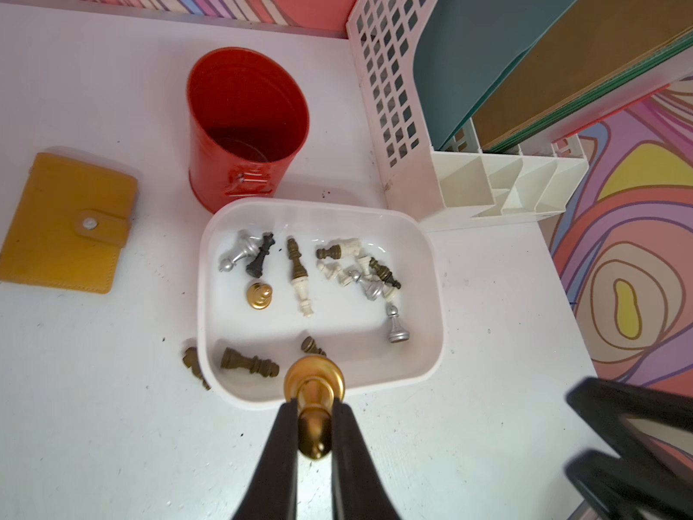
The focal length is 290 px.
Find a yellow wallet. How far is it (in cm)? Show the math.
Location: (66, 220)
Edges: (49, 287), (92, 162)
Apparent size = √((92 - 49)² + (287 - 162)²) = 132 px
Real size ≈ 10.6 cm
Depth = focal length × real size / apparent size = 290 × 10.6 / 132 = 23.3 cm
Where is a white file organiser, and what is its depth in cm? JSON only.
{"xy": [390, 90], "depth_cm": 40.1}
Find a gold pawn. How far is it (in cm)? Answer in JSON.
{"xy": [314, 382], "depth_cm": 10.7}
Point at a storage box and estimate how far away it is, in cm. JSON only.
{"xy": [432, 279], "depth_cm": 33.2}
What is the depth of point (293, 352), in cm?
30.4
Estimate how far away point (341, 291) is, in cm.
34.2
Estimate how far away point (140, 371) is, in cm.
25.2
